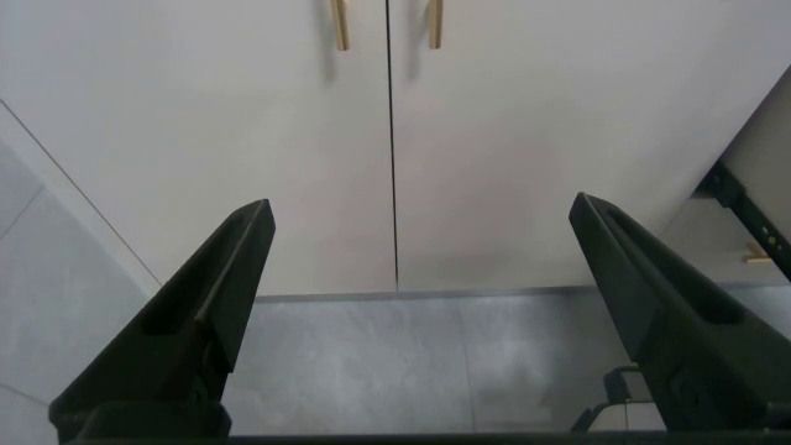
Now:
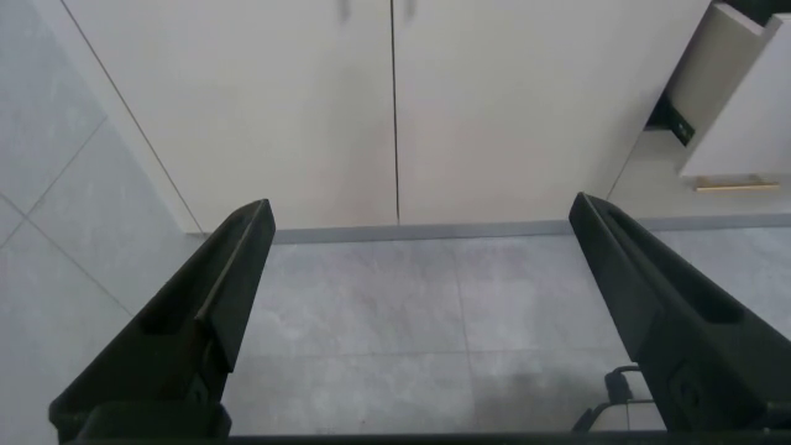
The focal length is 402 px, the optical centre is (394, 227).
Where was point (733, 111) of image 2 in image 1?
out of view
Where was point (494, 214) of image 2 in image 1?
[508, 281]
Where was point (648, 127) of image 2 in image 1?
[695, 193]
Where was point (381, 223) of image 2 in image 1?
[377, 291]
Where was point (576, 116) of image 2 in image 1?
[612, 186]
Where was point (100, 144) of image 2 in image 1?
[29, 228]
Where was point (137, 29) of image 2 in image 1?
[62, 96]
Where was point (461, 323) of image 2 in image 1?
[469, 404]
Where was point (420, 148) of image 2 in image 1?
[424, 221]
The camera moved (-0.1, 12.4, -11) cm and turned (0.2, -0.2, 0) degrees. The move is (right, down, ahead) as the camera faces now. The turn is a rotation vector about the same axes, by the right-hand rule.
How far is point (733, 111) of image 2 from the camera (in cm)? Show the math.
In image 1: out of view, so can't triangulate
Depth by eye ≈ 50.6 cm
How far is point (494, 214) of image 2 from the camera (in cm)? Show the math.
In image 1: (508, 281)
Lens distortion: small
Without the rotation = (508, 281) rotated by (-0.2, 0.2, 0) degrees = (510, 282)
Shift in y = 282 − 214 = 68 px
Pixels from centre = 282 − 227 = 55 px
Depth = (focal length × move down − pixels from centre × move ahead) ÷ shift = (402 × 12.4 − 55 × (-11)) ÷ 68 = (4984.8 − (-605)) ÷ 68 = 5589.8 ÷ 68 = 82.2 cm
